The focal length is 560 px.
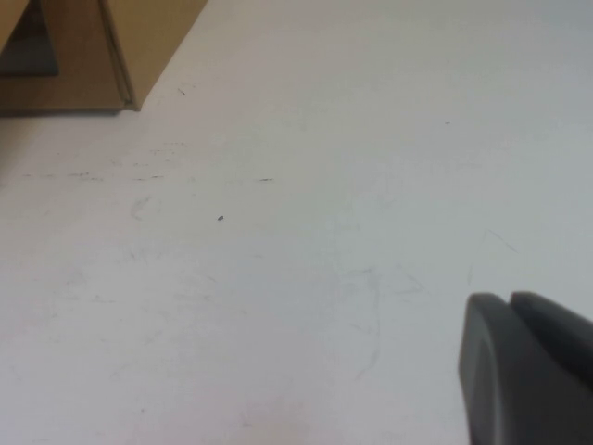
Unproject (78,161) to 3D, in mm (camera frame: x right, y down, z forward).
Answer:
(-157, -55, 423)

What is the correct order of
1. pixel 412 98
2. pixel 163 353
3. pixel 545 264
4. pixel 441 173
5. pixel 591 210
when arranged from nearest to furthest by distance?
pixel 163 353 → pixel 545 264 → pixel 591 210 → pixel 441 173 → pixel 412 98

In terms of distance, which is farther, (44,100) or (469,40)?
(469,40)

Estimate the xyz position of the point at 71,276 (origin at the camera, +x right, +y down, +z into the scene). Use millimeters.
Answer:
(-126, 25, 328)

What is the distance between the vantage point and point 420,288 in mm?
299

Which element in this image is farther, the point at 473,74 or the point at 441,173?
the point at 473,74

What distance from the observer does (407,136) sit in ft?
1.357

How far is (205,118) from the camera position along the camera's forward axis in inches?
18.08

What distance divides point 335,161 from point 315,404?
194 millimetres

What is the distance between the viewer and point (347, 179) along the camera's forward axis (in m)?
0.379

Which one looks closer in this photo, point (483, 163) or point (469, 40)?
point (483, 163)

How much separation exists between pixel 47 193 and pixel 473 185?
11.40 inches

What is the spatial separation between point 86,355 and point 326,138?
0.232 meters

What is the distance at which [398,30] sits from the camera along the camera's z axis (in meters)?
0.564

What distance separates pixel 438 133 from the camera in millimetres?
413

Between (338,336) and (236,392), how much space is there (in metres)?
0.057

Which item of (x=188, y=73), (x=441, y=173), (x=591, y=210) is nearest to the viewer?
(x=591, y=210)

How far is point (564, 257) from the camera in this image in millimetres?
309

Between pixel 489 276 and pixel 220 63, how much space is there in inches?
13.65

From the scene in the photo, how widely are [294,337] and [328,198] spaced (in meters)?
0.116

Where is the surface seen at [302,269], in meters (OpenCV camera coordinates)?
(0.008, 0.020, 0.317)

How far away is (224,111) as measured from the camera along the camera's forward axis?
0.465 metres

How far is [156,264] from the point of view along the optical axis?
0.330m
